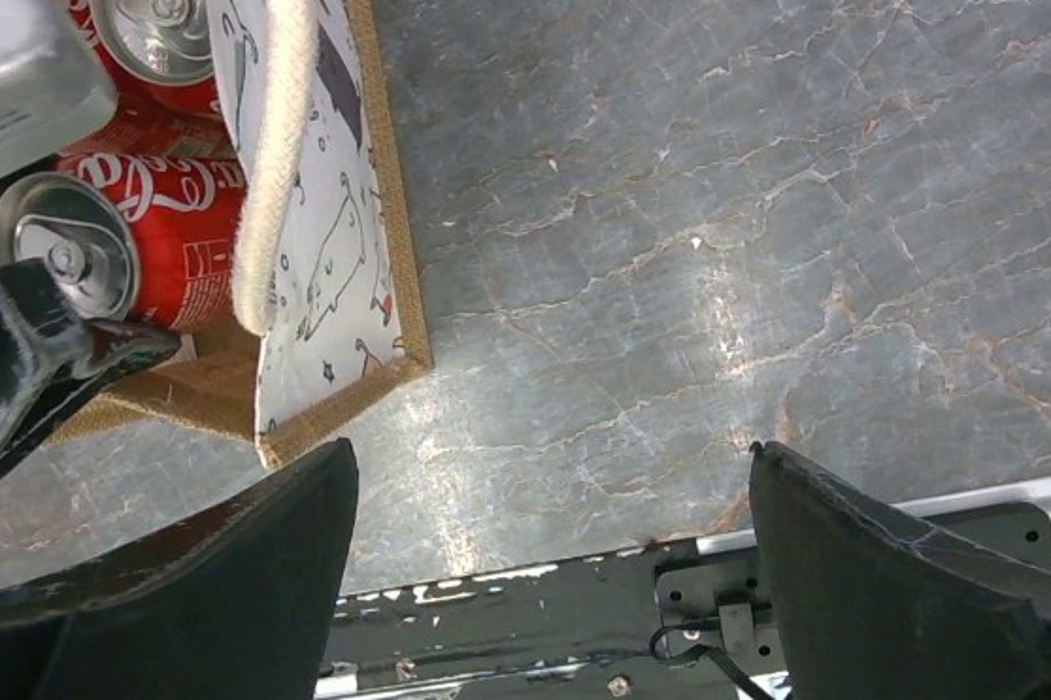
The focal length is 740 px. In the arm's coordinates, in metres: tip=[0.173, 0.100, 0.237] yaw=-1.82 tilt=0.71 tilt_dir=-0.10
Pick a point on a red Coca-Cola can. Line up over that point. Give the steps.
Red Coca-Cola can: pixel (134, 233)
Where the gripper would land: (610, 335)
Gap right in the image ≈ -0.143 m
Gap up in the image ≈ 0.049 m
Image right, in the arm's axes = (cos(yaw), sin(yaw)) = (cos(-1.82), sin(-1.82)) = (-0.247, -0.969)
Image up, in the arm's axes = (-sin(yaw), cos(yaw)) = (0.969, -0.247)
Move = gap right · image right + gap up · image up = -0.143 · (-0.247, -0.969) + 0.049 · (0.969, -0.247) = (0.083, 0.126) m
Target = tip + move = (0.173, 0.100) + (0.083, 0.126) = (0.256, 0.226) m
Length of the move = √(0.083² + 0.126²) = 0.151 m
Lined up before the move (within 0.02 m)? 0.151 ≥ 0.02, so no
